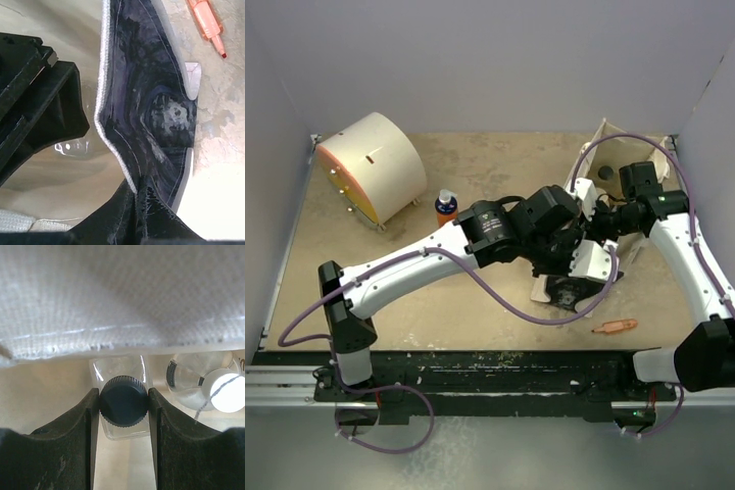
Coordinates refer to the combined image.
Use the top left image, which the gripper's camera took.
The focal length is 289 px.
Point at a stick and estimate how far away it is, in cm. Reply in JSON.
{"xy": [205, 16], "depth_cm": 36.9}
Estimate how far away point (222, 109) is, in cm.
38.4
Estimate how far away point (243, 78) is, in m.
0.374
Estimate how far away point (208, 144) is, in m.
0.393
